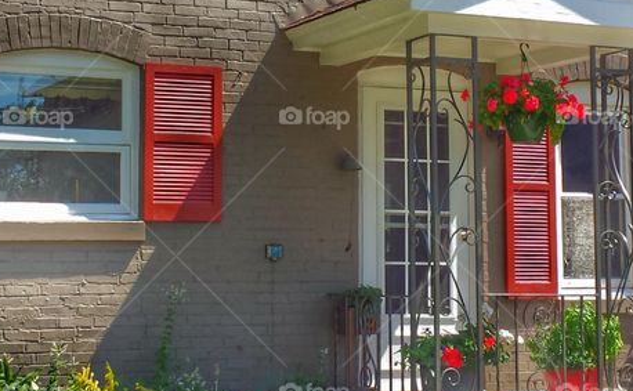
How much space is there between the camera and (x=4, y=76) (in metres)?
9.28

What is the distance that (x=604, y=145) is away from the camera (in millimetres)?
9622

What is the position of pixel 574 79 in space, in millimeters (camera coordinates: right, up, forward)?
(2180, 983, 11168)

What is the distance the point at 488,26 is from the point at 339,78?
1.65 meters

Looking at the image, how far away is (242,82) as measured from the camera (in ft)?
32.5

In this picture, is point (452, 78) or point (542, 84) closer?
point (542, 84)

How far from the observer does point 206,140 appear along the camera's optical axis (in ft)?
31.8

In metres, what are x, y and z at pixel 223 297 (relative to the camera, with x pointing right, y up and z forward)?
(-0.68, -0.75, 9.72)

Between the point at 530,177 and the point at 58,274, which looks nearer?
the point at 58,274

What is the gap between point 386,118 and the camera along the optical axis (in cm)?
1057

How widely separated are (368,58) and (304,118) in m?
0.66

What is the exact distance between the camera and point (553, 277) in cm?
1091

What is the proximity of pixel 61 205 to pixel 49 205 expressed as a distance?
0.29ft

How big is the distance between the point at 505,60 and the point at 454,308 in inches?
80.9

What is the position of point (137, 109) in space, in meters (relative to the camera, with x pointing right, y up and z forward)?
(-1.32, 0.63, 9.65)

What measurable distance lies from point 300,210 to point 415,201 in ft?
3.07

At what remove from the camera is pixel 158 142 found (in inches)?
376

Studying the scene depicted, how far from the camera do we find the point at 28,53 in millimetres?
9311

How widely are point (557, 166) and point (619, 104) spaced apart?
1.59 m

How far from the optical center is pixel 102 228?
933cm

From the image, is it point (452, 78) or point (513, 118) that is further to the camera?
point (452, 78)
